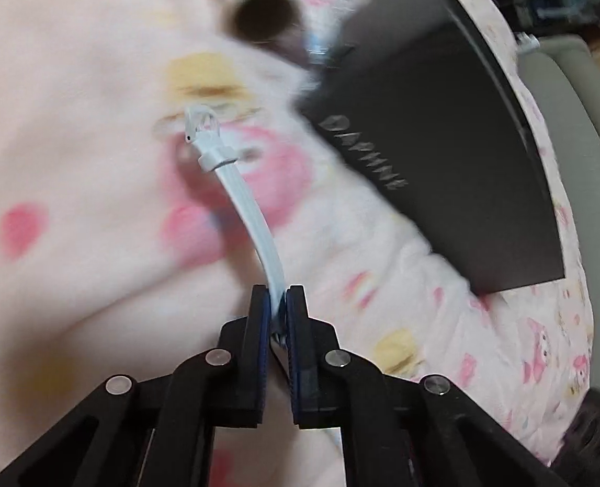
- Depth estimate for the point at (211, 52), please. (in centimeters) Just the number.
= 13.2
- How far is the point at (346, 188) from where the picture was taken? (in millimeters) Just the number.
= 192
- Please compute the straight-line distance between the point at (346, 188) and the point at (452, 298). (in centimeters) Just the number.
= 15.0
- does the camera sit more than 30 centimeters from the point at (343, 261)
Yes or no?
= No.
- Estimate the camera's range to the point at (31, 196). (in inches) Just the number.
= 3.1
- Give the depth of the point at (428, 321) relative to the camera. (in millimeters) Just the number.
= 220
